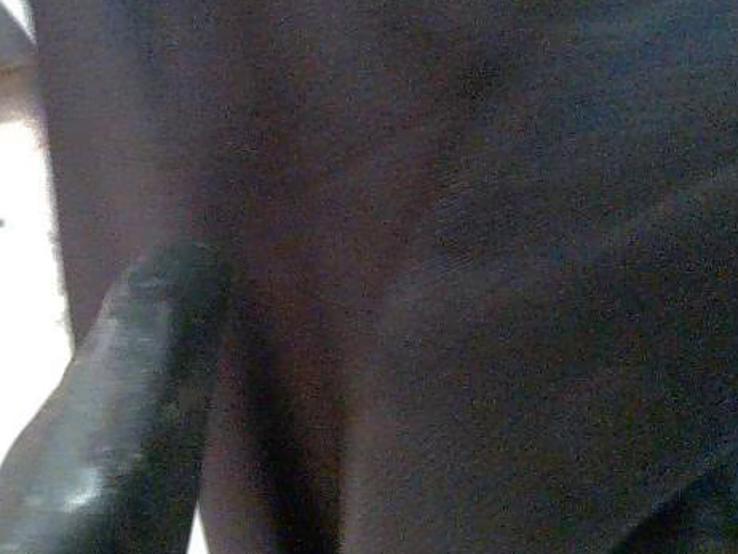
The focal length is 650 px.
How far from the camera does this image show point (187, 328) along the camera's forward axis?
0.075 m

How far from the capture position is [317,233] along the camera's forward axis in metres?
0.101

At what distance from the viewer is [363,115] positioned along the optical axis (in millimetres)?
88

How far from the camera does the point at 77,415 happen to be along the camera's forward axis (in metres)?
0.061

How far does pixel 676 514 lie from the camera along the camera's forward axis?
0.216 ft

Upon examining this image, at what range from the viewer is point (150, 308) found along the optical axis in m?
0.074

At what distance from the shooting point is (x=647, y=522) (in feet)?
0.220

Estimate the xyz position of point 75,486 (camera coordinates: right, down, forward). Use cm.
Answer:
(-2.6, 1.8, 5.6)

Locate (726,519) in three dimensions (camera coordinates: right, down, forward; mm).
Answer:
(33, 22, 64)

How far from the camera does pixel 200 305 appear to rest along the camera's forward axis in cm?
8.0

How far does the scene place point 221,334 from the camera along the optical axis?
0.083 m
